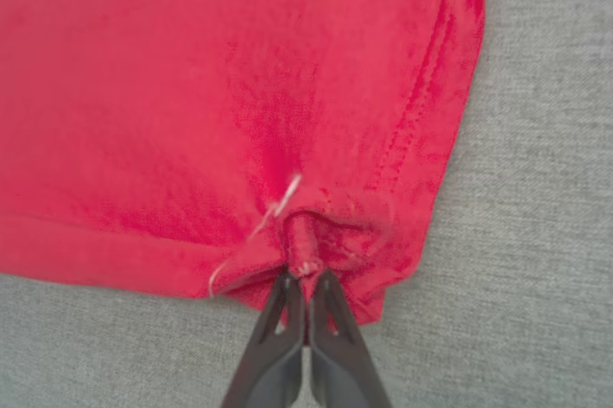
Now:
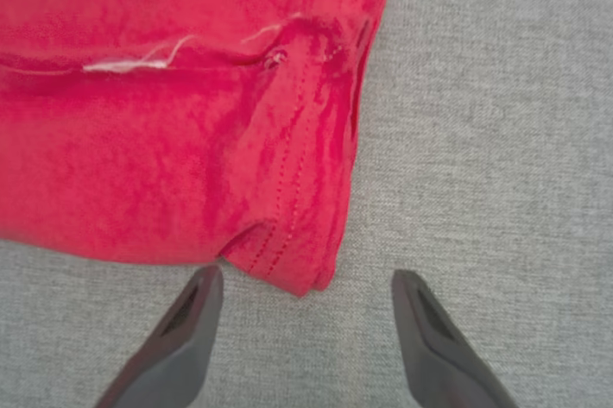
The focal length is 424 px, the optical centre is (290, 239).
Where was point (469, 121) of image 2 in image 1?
out of view
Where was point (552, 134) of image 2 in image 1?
out of view
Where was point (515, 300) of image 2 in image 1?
out of view
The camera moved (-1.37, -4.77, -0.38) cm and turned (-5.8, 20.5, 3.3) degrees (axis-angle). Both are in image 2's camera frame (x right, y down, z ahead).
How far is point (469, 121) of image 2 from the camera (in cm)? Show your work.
In image 1: out of view, so can't triangulate
Depth ≈ 13.9 cm
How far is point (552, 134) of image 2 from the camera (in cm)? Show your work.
In image 1: out of view, so can't triangulate
Depth ≈ 13.7 cm
